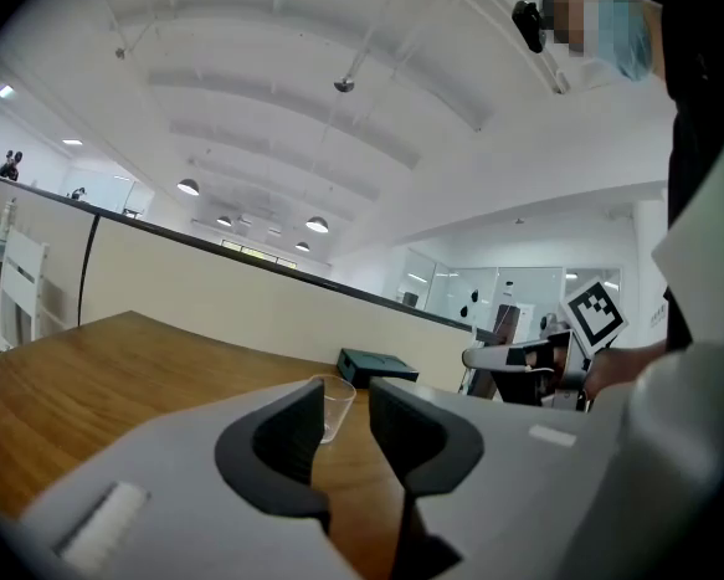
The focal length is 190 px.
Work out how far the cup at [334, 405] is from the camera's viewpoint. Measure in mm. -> About 255 mm from the camera.
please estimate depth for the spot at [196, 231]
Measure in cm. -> 393.0 cm from the camera.
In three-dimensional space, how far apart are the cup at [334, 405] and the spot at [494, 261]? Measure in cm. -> Looks like 425.4 cm.
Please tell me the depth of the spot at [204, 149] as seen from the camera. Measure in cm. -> Looks like 276.6 cm.
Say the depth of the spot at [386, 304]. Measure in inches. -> It's 28.7 in away.
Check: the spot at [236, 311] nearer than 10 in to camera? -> no
